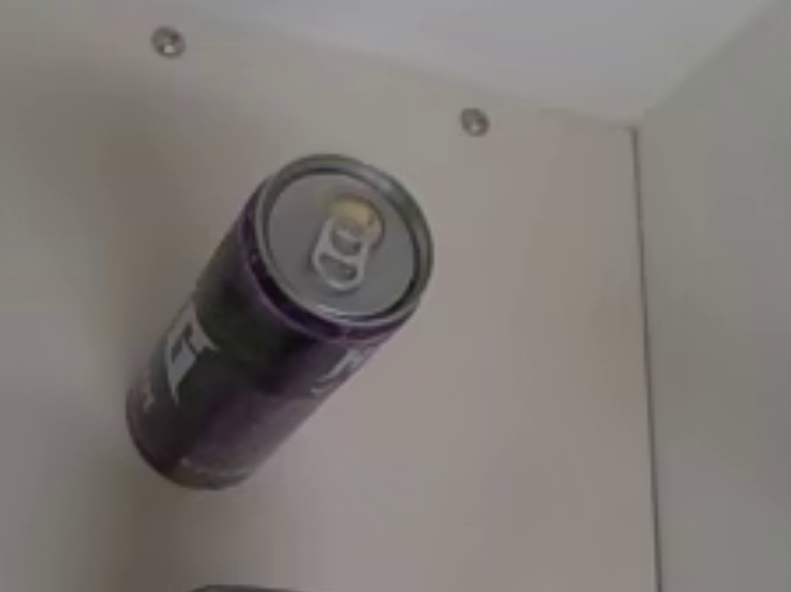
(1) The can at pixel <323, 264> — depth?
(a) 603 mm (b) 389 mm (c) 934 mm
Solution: b
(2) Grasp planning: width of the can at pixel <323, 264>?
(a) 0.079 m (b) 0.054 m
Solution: b
